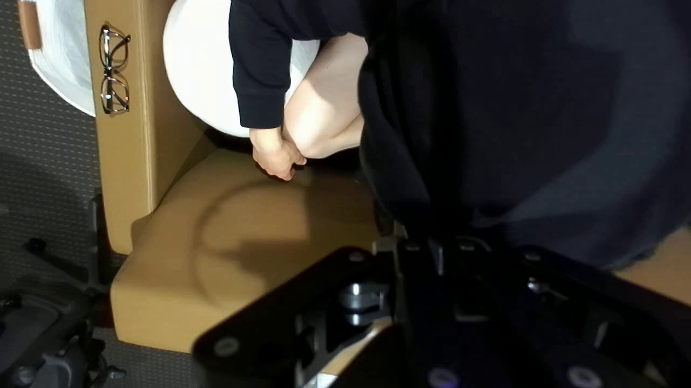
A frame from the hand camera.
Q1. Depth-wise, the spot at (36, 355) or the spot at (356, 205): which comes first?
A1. the spot at (356, 205)

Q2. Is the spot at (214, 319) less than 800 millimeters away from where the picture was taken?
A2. yes

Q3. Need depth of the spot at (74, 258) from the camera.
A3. 1584 millimeters

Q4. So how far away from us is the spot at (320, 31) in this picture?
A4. 527 millimeters

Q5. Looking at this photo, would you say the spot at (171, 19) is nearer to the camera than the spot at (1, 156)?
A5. yes

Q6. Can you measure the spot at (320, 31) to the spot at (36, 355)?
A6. 1072 millimeters

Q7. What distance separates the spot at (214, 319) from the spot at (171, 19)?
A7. 504 millimeters

